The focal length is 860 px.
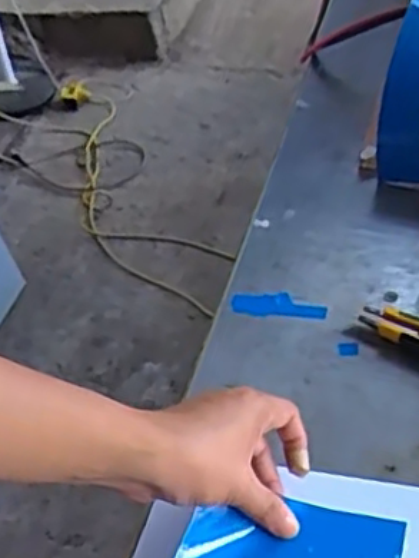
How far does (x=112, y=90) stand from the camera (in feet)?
8.485

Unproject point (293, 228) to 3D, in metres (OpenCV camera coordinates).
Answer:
(0.082, -0.048, 0.831)

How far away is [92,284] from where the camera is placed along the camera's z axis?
1988 mm

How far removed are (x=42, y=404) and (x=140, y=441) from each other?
6.5 cm

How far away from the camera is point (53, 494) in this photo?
151.2 cm

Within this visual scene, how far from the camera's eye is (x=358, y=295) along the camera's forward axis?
0.739 meters

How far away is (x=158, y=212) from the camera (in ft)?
7.082

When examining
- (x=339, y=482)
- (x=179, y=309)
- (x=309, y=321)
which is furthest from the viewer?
(x=179, y=309)

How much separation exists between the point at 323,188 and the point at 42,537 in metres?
0.875

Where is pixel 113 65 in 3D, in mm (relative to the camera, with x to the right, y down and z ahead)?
(-289, -646, 2688)

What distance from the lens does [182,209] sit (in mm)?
2120

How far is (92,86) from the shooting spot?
260.6 centimetres

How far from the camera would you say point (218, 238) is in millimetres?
2039

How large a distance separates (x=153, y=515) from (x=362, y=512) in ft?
0.467

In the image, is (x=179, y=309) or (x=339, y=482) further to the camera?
(x=179, y=309)

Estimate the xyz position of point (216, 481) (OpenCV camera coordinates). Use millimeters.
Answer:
(4, 124, 517)

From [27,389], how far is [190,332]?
1401mm

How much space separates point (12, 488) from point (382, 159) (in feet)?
3.303

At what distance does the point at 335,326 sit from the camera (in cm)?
71.3

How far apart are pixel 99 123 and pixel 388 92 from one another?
5.319 feet

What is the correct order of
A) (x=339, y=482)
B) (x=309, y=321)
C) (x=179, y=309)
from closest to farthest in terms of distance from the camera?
1. (x=339, y=482)
2. (x=309, y=321)
3. (x=179, y=309)
